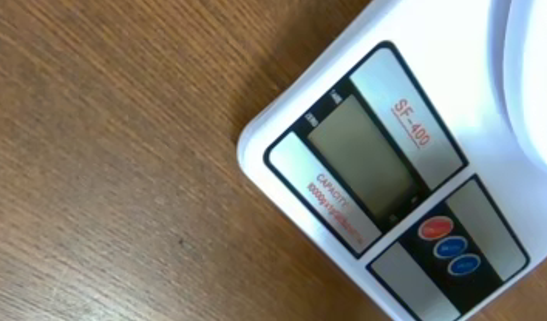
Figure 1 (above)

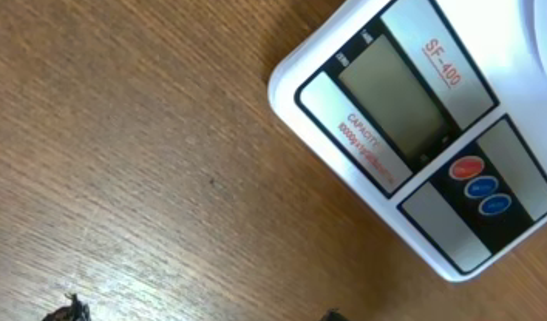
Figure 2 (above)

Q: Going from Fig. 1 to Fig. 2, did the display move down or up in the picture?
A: Up.
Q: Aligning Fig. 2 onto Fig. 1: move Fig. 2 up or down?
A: Down.
